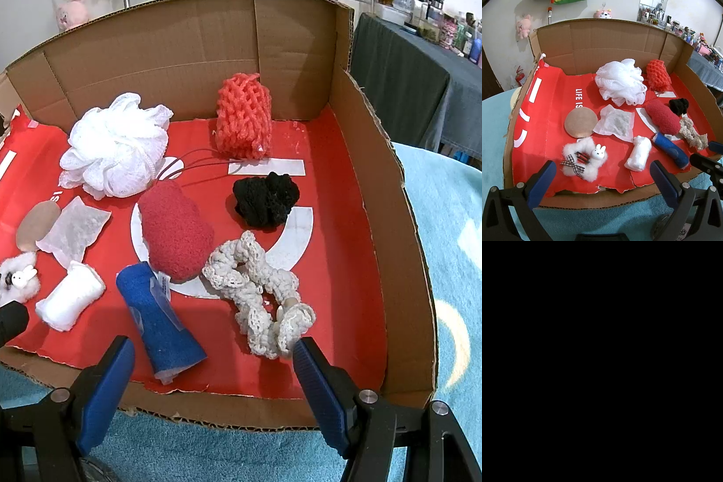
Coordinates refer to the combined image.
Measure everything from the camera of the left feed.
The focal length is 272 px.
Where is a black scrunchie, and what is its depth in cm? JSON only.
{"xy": [266, 202], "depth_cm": 16.5}
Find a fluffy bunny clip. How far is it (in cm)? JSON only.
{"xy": [15, 283], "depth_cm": 17.2}
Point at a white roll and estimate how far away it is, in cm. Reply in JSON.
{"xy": [70, 296], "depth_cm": 15.8}
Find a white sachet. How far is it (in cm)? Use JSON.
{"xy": [77, 232], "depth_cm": 18.9}
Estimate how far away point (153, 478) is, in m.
0.124
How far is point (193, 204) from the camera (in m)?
0.172
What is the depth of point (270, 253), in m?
0.177
